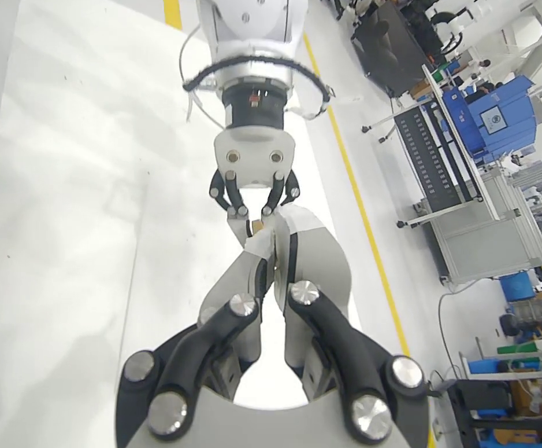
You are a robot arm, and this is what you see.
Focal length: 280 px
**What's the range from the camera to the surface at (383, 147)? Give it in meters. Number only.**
3.229

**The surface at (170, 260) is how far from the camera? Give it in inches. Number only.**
14.9

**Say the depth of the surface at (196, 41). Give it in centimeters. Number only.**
56.2

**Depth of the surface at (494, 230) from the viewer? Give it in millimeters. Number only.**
2613

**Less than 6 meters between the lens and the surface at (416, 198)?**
yep

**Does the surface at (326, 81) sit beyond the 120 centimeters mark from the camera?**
yep

